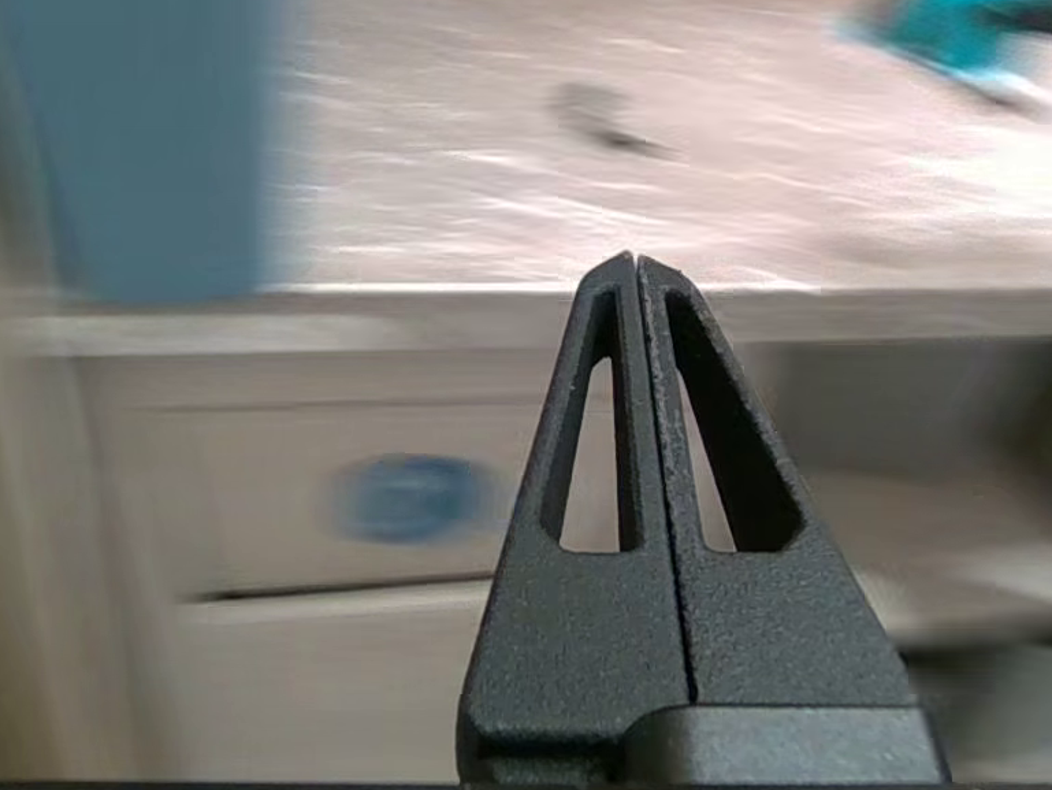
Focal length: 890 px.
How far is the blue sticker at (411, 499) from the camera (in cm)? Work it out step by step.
Physical size ≈ 9.1 cm
Opposite edges: (346, 499), (483, 499)
Size in pixels = 483 - 346 = 137 px
Depth = focal length × physical size / size in pixels = 890 × 9.1 / 137 = 59.1 cm
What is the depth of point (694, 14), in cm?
86.3
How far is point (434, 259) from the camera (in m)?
0.457
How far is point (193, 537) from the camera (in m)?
0.573
